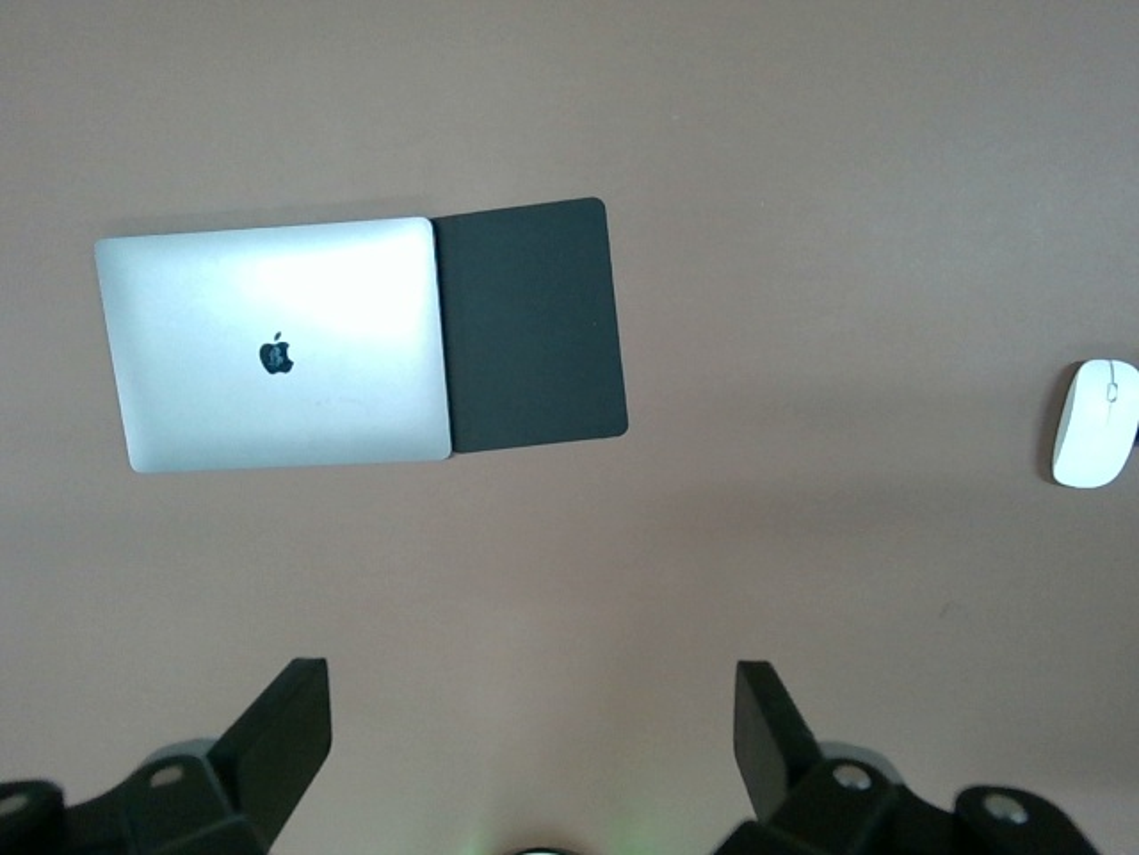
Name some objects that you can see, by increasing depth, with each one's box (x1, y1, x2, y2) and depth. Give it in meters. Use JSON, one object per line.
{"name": "white computer mouse", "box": [1052, 360, 1139, 488], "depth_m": 0.585}
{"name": "silver laptop", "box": [96, 217, 452, 472], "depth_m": 0.607}
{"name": "black mouse pad", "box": [432, 198, 628, 452], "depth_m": 0.609}

